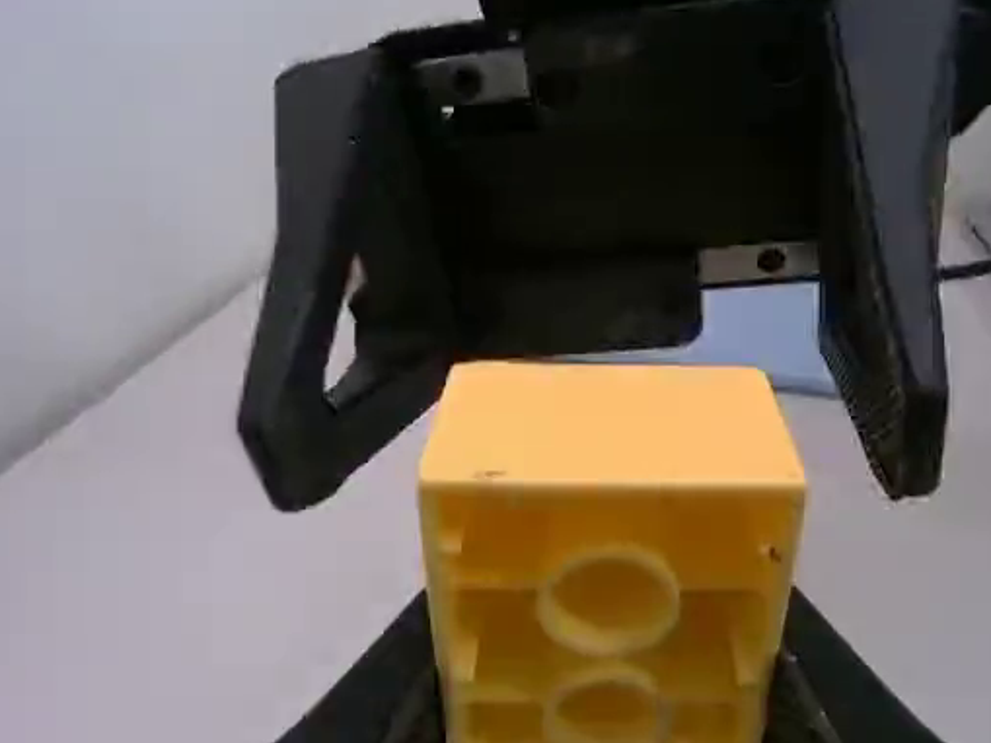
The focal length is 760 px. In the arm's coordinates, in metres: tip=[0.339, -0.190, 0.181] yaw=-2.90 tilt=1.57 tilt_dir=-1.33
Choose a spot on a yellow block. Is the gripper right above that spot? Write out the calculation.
Yellow block: pixel (610, 518)
Where the gripper would land: (606, 605)
Offset right in the image ≈ 0.001 m
Offset up in the image ≈ -0.019 m (as if seen from straight overhead; perspective puts the point's pixel above the landing spot)
Image right, in the arm's axes = (cos(yaw), sin(yaw)) = (cos(-2.90), sin(-2.90)) = (-0.971, -0.239)
Image up, in the arm's axes = (-sin(yaw), cos(yaw)) = (0.239, -0.971)
Move = offset right * image right + offset up * image up = 0.001 * (-0.971, -0.239) + (-0.019) * (0.239, -0.971) = (-0.006, 0.018) m
Target = tip + move = (0.339, -0.190) + (-0.006, 0.018) = (0.333, -0.172) m
Length of the move = sqrt((-0.006)^2 + 0.018^2) = 0.019 m
Lined up (within 0.02 m)? 0.019 < 0.02, so yes
